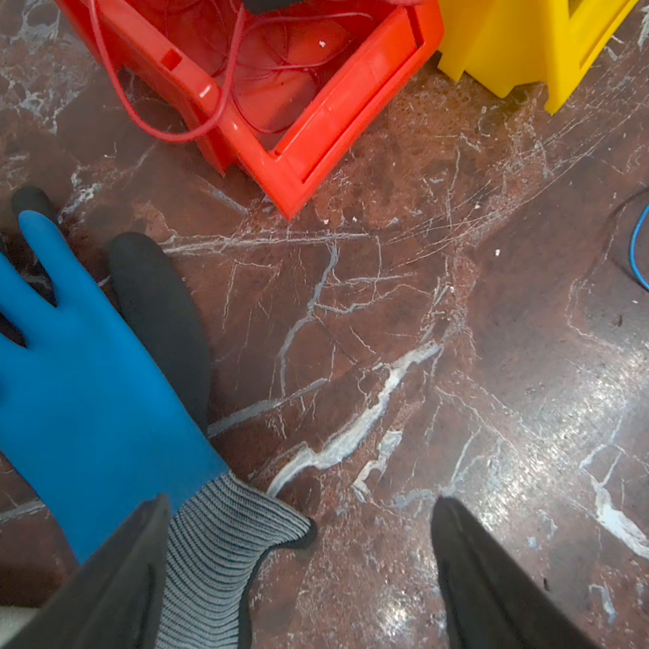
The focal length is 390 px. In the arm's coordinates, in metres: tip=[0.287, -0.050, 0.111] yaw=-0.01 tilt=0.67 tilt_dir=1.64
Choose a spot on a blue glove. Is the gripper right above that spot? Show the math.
Blue glove: pixel (93, 387)
Spot straight below the gripper: (311, 449)
Gap right in the image ≈ -0.097 m
Gap up in the image ≈ 0.029 m
Image right, in the arm's axes = (cos(yaw), sin(yaw)) = (cos(-0.01), sin(-0.01)) = (1.000, -0.010)
Image up, in the arm's axes = (-sin(yaw), cos(yaw)) = (0.010, 1.000)
Move = gap right * image right + gap up * image up = -0.097 * (1.000, -0.010) + 0.029 * (0.010, 1.000) = (-0.097, 0.030) m
Goal = tip + move = (0.287, -0.050) + (-0.097, 0.030) = (0.190, -0.020) m
Distance to move = sqrt((-0.097)^2 + 0.030^2) = 0.102 m
Lined up (within 0.02 m)? 0.102 >= 0.02, so no
